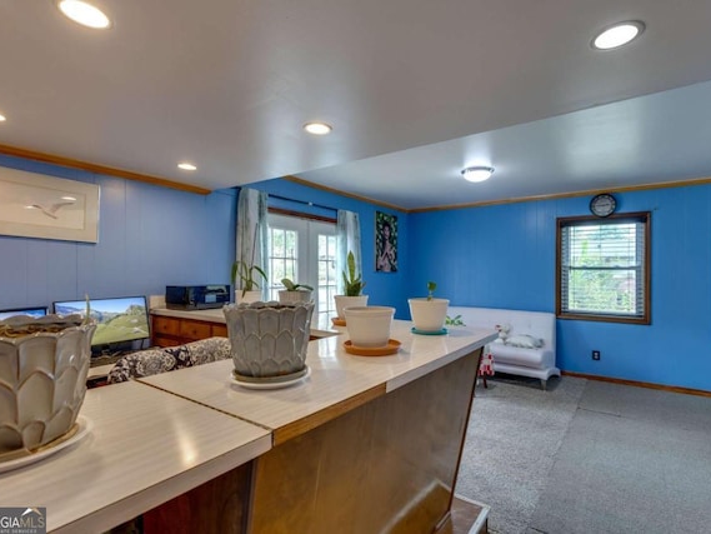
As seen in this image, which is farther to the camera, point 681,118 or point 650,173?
point 650,173

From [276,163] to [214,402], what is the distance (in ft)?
7.56

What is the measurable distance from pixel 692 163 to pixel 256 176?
3.94m

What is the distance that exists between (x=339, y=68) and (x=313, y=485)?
1.43 meters

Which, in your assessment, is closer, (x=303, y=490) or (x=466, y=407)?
(x=303, y=490)

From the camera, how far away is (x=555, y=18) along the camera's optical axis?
1.17 meters

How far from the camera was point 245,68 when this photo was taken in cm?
150

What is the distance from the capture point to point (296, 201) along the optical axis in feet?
13.7

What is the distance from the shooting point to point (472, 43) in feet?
4.28

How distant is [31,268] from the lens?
2.57 metres

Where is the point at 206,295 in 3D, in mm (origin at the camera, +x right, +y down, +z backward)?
(-1227, 238, -3128)

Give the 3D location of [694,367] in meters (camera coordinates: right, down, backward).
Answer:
(3.70, 1.09, -3.97)

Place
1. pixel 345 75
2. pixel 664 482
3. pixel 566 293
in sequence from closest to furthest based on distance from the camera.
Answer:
pixel 345 75 → pixel 664 482 → pixel 566 293

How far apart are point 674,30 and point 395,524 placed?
73.0 inches

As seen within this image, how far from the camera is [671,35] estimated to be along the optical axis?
1228 mm

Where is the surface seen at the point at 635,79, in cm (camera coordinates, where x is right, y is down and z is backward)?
(116, -77, -151)

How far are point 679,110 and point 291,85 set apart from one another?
2415 millimetres

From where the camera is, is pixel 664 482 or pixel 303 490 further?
pixel 664 482

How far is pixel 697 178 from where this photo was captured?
3.86 m

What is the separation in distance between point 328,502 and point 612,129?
3.01m

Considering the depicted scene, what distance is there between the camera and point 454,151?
123 inches

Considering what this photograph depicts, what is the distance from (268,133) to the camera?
2166 mm

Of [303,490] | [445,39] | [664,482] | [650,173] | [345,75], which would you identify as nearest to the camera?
[303,490]
